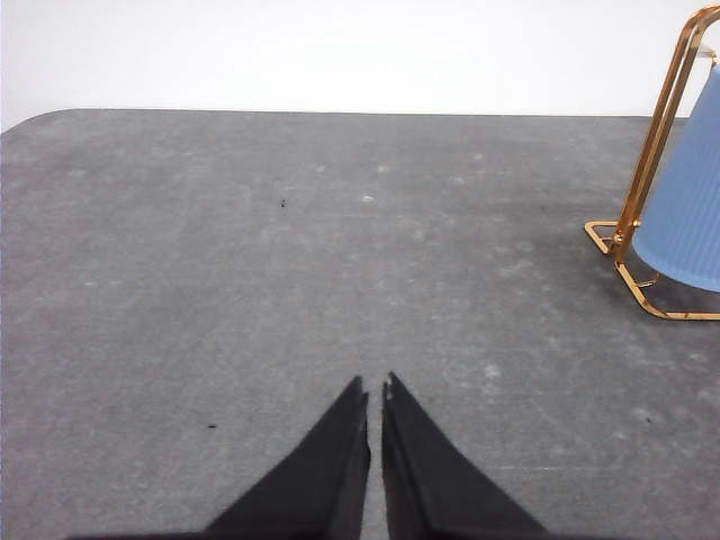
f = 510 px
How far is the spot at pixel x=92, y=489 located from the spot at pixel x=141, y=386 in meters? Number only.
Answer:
0.061
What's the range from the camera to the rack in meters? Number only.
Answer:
0.365
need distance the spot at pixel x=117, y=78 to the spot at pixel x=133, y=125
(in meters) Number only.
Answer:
0.081
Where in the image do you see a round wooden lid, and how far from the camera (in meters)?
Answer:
not found
